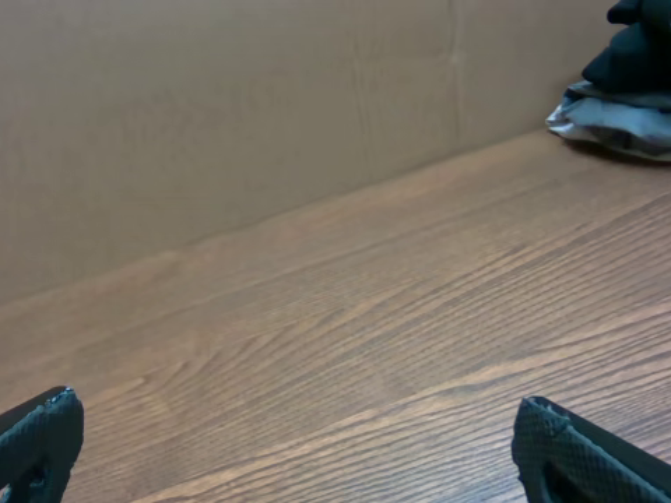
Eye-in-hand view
Can you estimate how far the spot at (457, 55) is from the spot at (661, 215) (cm)? Tell me briefly.

About 32.1 centimeters, straight-line.

Camera-to-spot at (109, 363) range (cm)? Answer in a sentence.

The depth is 40.7 centimeters.

In this picture, how far from the camera is the spot at (457, 55) (cm)? Tell me briefly.

Roughly 61.7 centimeters from the viewpoint.

checking depth order, the spot at (661, 215) or the spot at (283, 234) nearer the camera? Answer in a sentence.

The nearer one is the spot at (661, 215).

depth of the spot at (509, 407)
Use cm. Tell me briefly.

About 29.0 centimeters from the camera.

Of the spot at (617, 457) and the spot at (663, 315), which lies nearer to the camera? Tell me briefly.

Closer: the spot at (617, 457)

How far do you reckon the spot at (109, 363) is from the spot at (663, 315) (cm)? Tell me briefly.

Approximately 45.0 centimeters.

